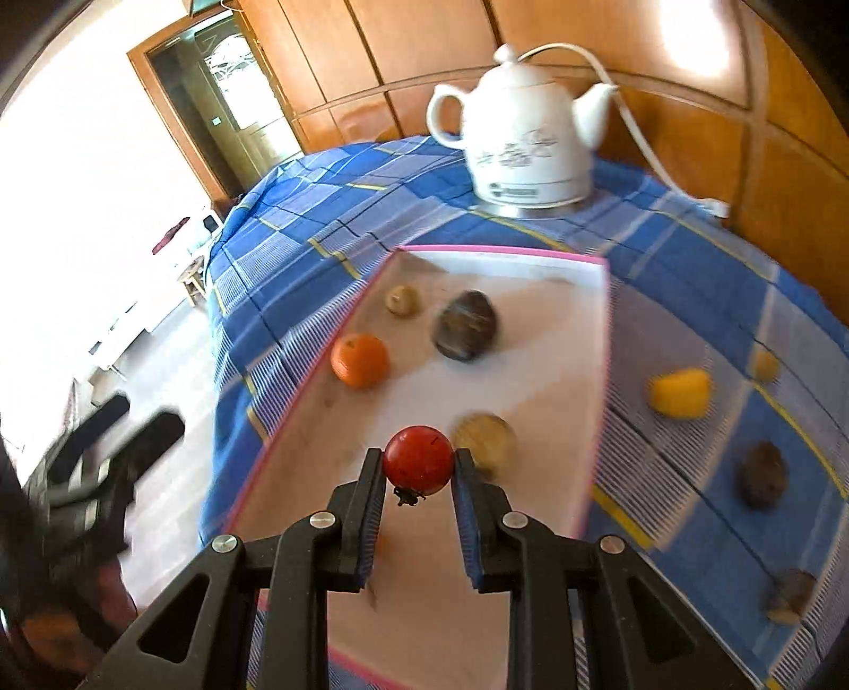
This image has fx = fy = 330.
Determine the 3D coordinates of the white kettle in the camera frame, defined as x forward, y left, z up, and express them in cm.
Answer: (24.4, -10.1, 22.3)
